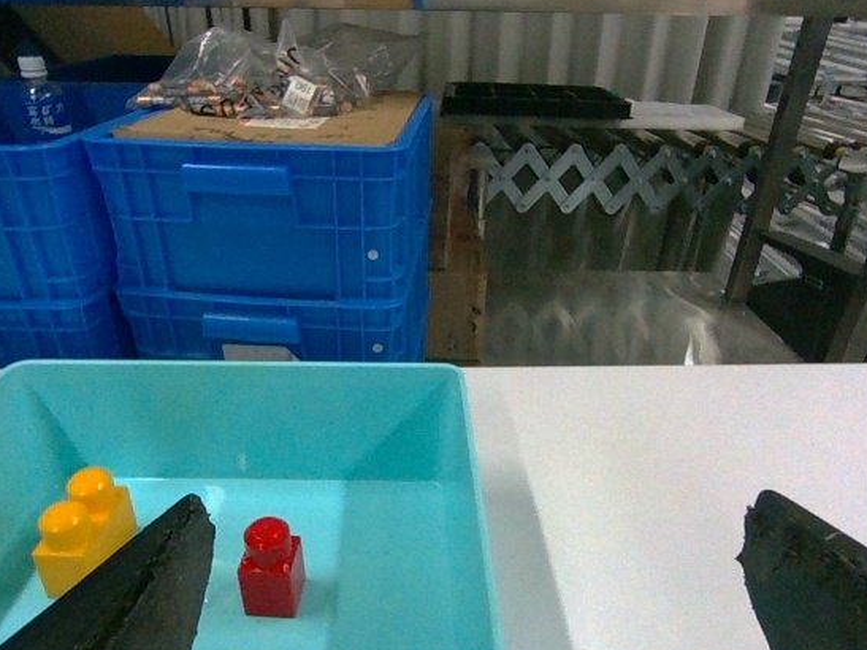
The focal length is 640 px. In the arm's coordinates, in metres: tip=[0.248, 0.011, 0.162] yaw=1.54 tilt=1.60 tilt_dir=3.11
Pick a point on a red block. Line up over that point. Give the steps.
Red block: pixel (271, 568)
Where the gripper would land: below the picture
Gap right in the picture ≈ -0.086 m
Gap up in the picture ≈ 0.176 m
Picture right, in the arm's axes = (cos(yaw), sin(yaw)) = (cos(1.54), sin(1.54)) = (0.031, 1.000)
Picture up, in the arm's axes = (-sin(yaw), cos(yaw)) = (-1.000, 0.031)
Move = gap right × picture right + gap up × picture up = -0.086 × (0.031, 1.000) + 0.176 × (-1.000, 0.031) = (-0.179, -0.081) m
Goal = tip + move = (0.248, 0.011) + (-0.179, -0.081) = (0.069, -0.070) m
Distance to move = √((-0.179)² + (-0.081)²) = 0.196 m
Lined up already (within 0.02 m)? 0.196 ≥ 0.02, so no
